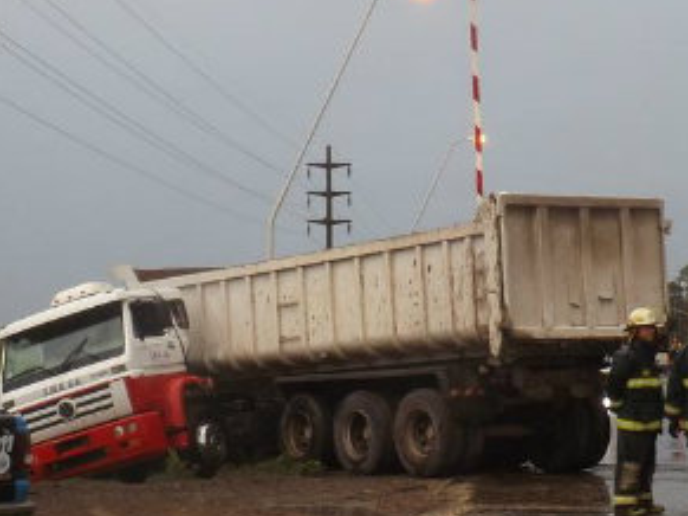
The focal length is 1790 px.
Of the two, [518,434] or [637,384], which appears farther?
[518,434]

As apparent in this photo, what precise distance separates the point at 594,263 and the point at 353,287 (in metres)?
2.79

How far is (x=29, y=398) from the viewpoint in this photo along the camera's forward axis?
20.3 m

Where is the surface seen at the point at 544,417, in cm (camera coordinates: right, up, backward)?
(231, -184, -2058)

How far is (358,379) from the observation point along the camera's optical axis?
2091cm

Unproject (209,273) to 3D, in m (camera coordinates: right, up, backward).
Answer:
(-1.71, -0.20, -22.78)

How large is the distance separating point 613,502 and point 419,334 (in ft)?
14.7

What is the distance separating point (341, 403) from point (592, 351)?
3257 millimetres

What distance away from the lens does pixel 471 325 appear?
18888 millimetres

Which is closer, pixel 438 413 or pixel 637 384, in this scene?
pixel 637 384

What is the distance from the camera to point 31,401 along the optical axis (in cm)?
2026

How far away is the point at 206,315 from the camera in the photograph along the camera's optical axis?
22.5 m

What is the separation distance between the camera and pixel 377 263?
66.2 ft

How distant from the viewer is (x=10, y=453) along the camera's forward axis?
10.9 meters

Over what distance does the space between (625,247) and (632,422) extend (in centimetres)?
496

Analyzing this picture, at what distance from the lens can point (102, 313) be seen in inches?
788

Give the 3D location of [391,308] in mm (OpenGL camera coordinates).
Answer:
(524, -567, -19900)

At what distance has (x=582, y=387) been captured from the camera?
19.7 metres

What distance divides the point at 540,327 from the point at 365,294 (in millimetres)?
2332

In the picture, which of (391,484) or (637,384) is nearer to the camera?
(637,384)

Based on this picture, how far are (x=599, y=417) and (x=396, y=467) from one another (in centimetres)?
241
